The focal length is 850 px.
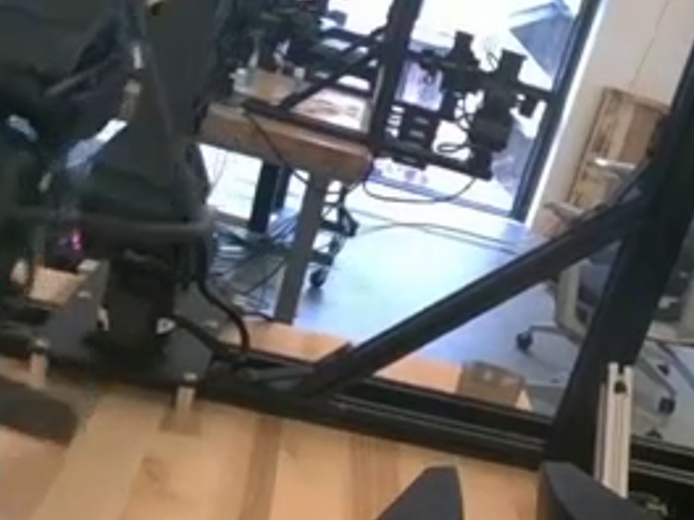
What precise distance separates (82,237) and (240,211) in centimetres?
256.1

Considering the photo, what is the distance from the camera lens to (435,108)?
222.1 cm

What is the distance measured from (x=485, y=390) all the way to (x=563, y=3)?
335.8 centimetres

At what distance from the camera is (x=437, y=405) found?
2.295 feet

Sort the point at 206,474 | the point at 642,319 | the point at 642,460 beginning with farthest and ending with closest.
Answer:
1. the point at 642,460
2. the point at 642,319
3. the point at 206,474

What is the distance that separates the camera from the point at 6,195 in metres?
0.417

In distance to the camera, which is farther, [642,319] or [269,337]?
[269,337]

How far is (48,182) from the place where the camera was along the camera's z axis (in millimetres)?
447

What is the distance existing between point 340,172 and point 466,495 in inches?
51.10

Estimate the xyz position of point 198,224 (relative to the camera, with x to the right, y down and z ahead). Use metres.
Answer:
(-0.104, -0.024, 0.624)

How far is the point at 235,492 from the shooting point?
55.1 centimetres

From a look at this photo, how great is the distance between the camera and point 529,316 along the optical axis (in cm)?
325.9

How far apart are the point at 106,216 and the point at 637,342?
1.310 ft

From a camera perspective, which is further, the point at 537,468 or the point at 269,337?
the point at 269,337

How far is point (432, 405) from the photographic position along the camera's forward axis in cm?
69.9

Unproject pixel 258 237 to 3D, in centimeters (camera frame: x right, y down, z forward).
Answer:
(-28.8, -6.8, 292.2)

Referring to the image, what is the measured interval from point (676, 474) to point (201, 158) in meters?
0.461

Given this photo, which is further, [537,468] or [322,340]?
[322,340]

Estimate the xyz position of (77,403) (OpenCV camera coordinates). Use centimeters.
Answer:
(-18.8, 10.2, 61.0)

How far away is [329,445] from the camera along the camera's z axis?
0.636 metres

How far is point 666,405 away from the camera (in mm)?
3092

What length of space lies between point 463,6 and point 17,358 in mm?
3439

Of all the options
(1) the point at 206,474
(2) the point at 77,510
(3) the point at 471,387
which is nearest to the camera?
(2) the point at 77,510
